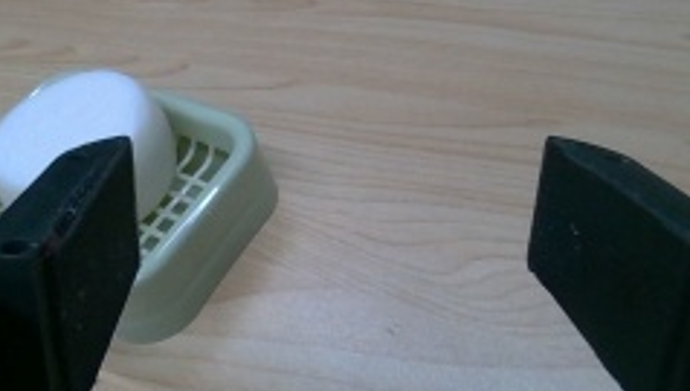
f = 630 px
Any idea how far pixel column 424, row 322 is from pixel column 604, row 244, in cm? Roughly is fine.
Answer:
About 12 centimeters.
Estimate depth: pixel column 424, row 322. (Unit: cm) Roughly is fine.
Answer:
About 21 centimeters.
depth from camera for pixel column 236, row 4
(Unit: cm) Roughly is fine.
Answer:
About 35 centimeters.
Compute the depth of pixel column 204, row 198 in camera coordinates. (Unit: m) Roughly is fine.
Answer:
About 0.21 meters.
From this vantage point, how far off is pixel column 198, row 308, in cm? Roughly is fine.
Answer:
About 22 centimeters.
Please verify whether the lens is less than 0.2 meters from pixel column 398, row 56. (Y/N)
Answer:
N.
